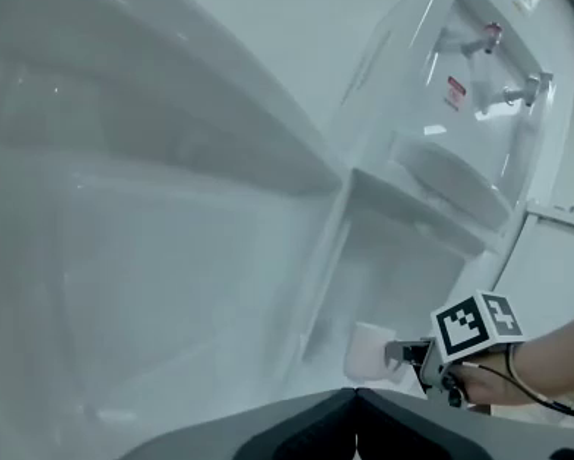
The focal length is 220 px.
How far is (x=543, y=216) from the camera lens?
22.63 inches

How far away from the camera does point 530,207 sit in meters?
0.640

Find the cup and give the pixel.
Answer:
(366,346)

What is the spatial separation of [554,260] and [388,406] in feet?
3.707

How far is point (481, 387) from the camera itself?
13.2cm

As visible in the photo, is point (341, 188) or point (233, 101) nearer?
point (233, 101)

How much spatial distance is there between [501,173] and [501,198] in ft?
0.328

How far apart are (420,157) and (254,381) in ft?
0.999

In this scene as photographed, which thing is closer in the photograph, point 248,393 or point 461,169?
point 461,169

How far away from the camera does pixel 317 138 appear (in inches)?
5.99

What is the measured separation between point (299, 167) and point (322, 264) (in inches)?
4.72

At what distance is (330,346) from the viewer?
12.37 inches

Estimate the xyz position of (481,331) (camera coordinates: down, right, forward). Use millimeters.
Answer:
(92, 182, 141)

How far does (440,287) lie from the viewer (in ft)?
0.959

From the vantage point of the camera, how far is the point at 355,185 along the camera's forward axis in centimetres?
22.2

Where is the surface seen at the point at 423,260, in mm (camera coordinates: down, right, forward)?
(38, 199, 281)

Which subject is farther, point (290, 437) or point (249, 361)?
point (249, 361)

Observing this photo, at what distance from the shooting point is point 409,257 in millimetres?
280
